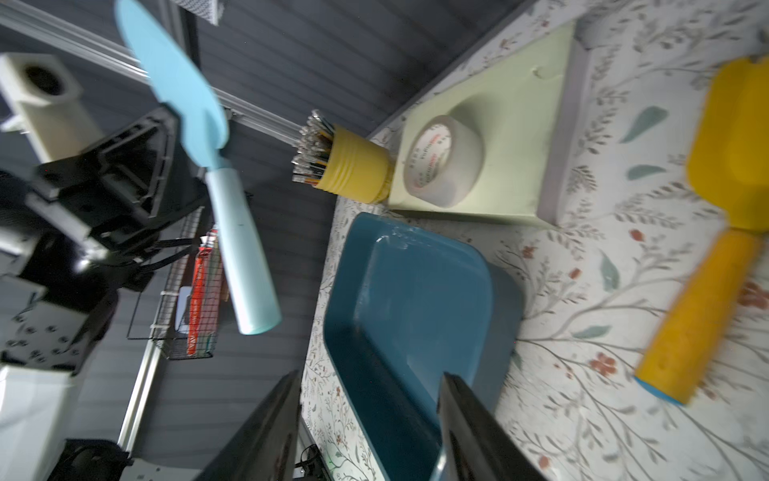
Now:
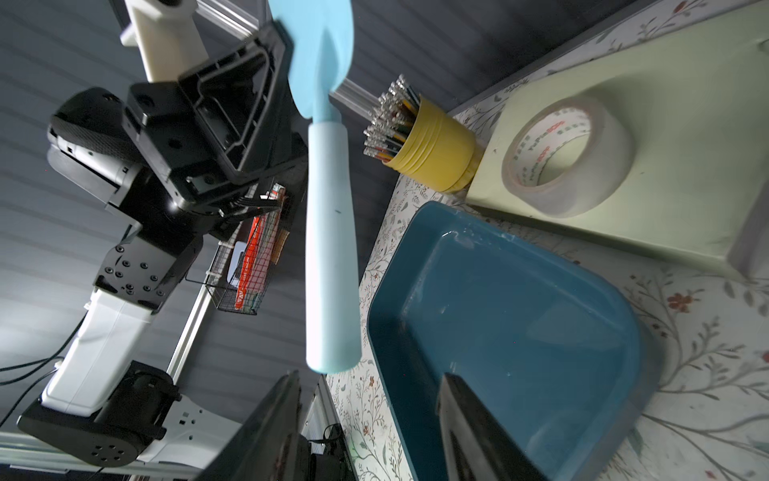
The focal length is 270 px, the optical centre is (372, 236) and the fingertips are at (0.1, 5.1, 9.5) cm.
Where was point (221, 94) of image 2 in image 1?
[124, 160]
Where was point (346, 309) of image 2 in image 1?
[260, 288]
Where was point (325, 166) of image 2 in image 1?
[224, 198]
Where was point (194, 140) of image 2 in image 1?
[103, 202]
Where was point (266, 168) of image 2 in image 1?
[177, 210]
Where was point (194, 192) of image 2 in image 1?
[114, 243]
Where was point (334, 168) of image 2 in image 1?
[231, 198]
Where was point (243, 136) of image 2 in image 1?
[151, 190]
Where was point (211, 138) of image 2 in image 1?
[120, 197]
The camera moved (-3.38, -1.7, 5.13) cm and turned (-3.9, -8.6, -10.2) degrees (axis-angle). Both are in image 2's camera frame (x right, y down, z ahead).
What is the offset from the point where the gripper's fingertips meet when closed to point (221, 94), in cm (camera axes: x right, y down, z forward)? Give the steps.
In image 1: (124, 160)
Lens distortion: small, but non-square pixels can throw off triangulation
Depth ≈ 15.7 cm
Right of the camera ≈ -8.8 cm
Down from the camera ≈ -7.7 cm
Offset = (right, down, depth) - fingertips = (-8.8, -7.7, 15.7) - (0.1, 5.1, 9.5) = (-8.9, -12.8, 6.2) cm
Between the fingers? no
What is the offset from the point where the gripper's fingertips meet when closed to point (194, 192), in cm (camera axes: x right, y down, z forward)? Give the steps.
In image 1: (114, 243)
Lens distortion: small
Without the rotation = (114, 243) rotated by (3.9, 8.6, 10.2) degrees = (185, 188)
Disparity in x = 185 - 194 = -9 px, too small to triangulate
Depth ≈ 16.3 cm
Right of the camera ≈ -10.8 cm
Down from the camera ≈ -2.5 cm
Offset = (right, down, depth) - fingertips = (-10.8, -2.5, 16.3) - (0.1, 5.1, 9.5) = (-10.9, -7.6, 6.8) cm
Between the fingers? no
